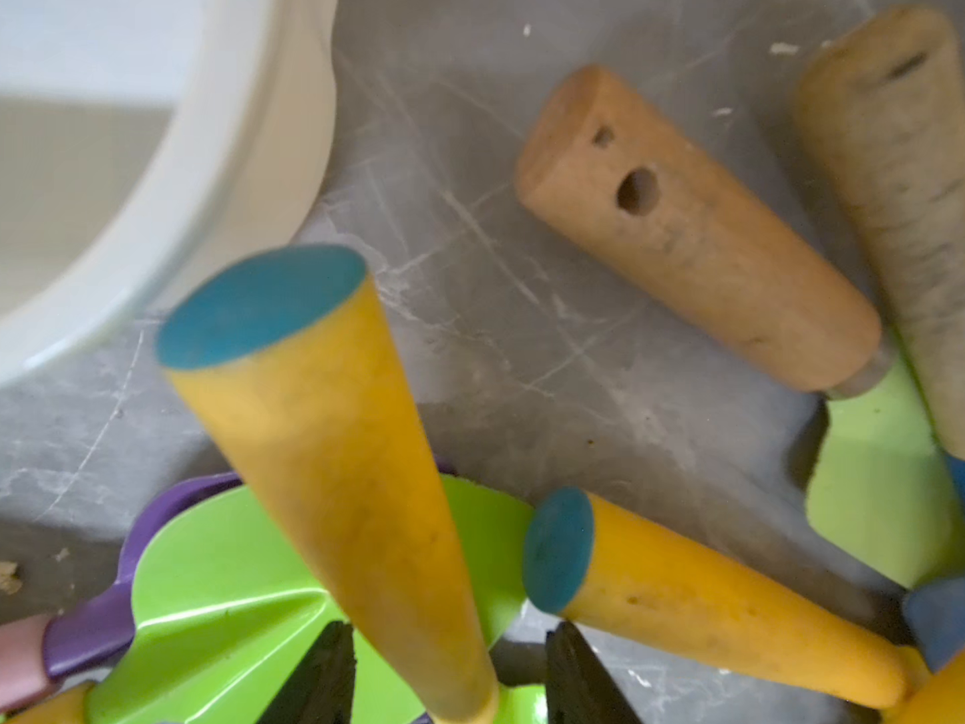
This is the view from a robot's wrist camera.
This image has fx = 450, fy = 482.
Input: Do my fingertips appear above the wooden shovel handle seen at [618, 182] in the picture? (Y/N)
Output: N
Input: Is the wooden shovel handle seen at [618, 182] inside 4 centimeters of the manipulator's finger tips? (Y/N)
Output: N
